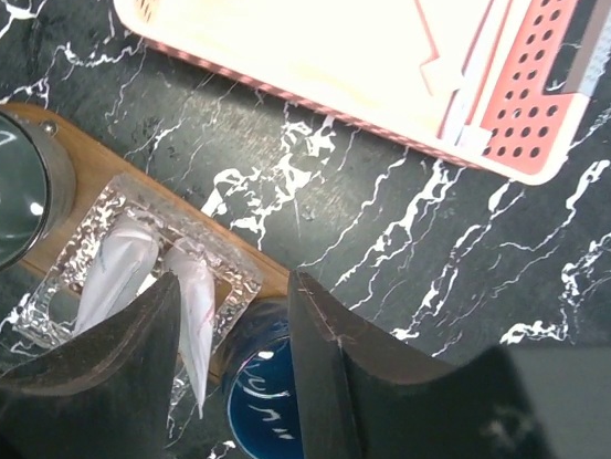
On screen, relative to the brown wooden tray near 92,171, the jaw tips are lower.
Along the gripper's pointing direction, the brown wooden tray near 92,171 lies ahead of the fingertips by 152 millimetres.
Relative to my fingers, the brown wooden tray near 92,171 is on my left.
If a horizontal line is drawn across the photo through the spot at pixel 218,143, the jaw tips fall below it.
